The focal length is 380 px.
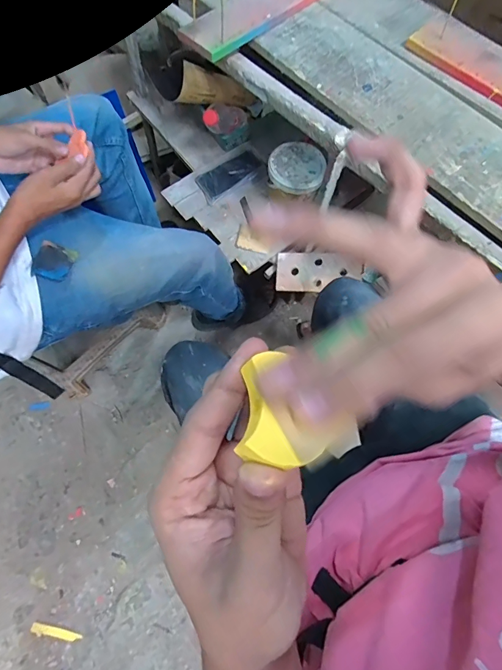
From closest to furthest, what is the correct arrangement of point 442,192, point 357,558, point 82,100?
point 357,558, point 442,192, point 82,100

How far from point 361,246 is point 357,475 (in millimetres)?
397

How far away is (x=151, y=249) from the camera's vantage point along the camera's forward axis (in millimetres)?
617

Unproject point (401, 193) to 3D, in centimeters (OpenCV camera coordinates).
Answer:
(6.9, -6.6, 17.4)

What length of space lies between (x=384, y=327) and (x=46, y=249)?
1.813ft

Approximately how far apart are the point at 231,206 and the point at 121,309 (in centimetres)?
45.7

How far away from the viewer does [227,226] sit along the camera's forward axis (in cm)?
91.2

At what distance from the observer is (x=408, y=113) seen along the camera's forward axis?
624mm

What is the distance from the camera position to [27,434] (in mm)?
1074

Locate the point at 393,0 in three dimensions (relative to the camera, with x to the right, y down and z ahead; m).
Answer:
(0.293, -0.688, 0.739)

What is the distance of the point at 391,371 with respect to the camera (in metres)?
0.138

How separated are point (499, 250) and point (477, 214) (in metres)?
0.062

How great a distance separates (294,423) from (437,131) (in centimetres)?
65.5

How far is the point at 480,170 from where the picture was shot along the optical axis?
1.933 feet

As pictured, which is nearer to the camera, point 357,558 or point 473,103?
point 357,558

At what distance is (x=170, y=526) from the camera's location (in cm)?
17.0

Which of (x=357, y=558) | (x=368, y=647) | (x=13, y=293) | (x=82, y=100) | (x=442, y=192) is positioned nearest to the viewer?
(x=368, y=647)

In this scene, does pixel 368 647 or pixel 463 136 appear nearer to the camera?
pixel 368 647

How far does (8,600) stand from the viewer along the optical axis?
38.14 inches

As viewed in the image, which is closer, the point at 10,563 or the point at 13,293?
the point at 13,293

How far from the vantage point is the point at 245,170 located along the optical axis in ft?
3.080

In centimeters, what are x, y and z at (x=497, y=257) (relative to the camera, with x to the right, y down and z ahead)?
(36.1, -11.6, 56.2)

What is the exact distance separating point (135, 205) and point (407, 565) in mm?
812
